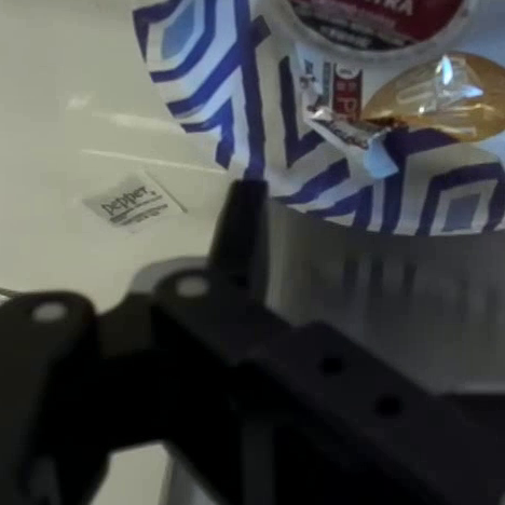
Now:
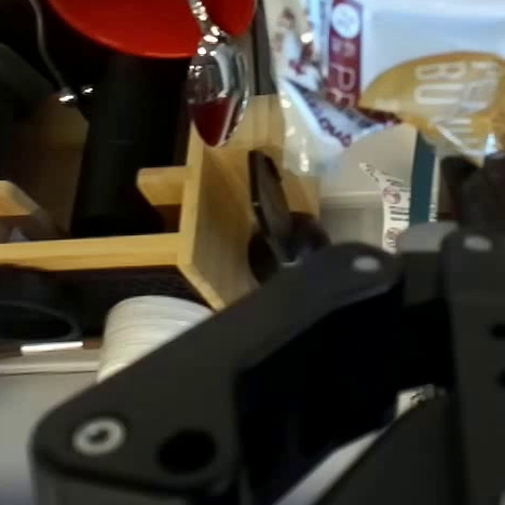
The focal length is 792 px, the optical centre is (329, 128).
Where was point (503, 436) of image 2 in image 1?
on the gripper
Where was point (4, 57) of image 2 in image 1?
out of view
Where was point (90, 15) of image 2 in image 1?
out of view
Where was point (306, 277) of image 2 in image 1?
on the gripper
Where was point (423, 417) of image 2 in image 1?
on the gripper
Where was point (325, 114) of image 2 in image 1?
moved
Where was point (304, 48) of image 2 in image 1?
moved
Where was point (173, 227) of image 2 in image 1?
out of view
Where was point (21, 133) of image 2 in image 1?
out of view
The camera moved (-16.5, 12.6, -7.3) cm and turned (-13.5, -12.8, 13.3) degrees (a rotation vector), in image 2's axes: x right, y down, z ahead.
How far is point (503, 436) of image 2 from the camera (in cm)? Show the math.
Same point in image 1: it moves with the camera, so can't triangulate
Depth by eye ≈ 7.7 cm
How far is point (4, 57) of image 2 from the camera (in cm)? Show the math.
Same point in image 1: out of view, so can't triangulate
Depth by eye ≈ 50.4 cm
